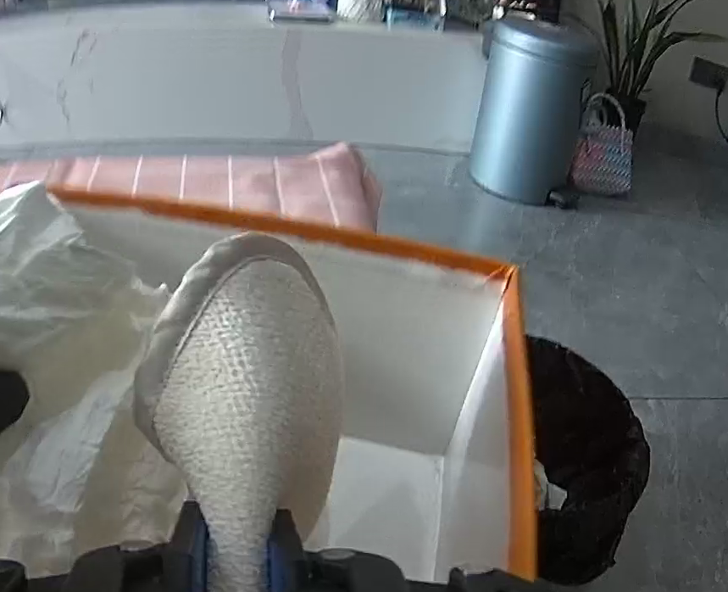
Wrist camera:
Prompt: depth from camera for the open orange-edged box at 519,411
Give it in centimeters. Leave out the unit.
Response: 19

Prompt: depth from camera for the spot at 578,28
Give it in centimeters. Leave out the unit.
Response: 164

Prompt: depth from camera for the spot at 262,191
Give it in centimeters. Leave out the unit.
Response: 50

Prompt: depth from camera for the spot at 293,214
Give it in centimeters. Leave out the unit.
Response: 48

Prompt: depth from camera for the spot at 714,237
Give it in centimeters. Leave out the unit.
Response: 154

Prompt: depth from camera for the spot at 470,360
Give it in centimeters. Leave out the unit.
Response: 27

